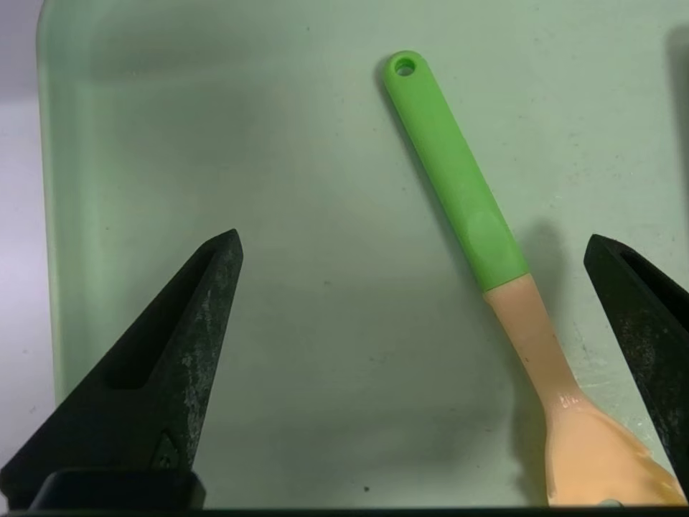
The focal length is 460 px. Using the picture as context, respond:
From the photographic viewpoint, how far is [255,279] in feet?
0.493

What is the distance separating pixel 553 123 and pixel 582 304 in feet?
0.188

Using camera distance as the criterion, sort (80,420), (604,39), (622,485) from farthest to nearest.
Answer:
(604,39), (622,485), (80,420)

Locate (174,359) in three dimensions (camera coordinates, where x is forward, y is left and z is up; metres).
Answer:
(0.080, 0.029, -0.017)

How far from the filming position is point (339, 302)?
14.6cm

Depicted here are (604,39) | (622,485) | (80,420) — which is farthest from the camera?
(604,39)

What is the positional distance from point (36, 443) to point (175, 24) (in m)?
0.141

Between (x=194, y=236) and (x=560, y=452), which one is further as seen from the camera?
(x=194, y=236)

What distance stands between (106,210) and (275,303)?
65mm

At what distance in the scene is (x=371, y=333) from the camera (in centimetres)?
14.4

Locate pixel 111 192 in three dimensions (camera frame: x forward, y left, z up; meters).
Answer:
(0.159, 0.077, 0.022)

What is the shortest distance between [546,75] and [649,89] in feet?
0.106

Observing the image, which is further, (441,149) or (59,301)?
(59,301)

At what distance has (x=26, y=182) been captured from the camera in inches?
6.53

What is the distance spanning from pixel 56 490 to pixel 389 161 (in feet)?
0.385

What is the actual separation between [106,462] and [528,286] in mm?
107

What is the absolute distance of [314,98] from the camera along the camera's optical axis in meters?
0.152

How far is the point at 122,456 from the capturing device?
6.4cm

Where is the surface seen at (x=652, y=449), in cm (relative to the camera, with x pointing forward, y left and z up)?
(13.1, -9.2, -5.7)

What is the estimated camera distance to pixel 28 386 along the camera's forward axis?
16.0 centimetres

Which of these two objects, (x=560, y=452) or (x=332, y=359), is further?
(x=332, y=359)

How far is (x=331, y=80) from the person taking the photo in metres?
0.152

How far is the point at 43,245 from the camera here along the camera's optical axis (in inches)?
6.44
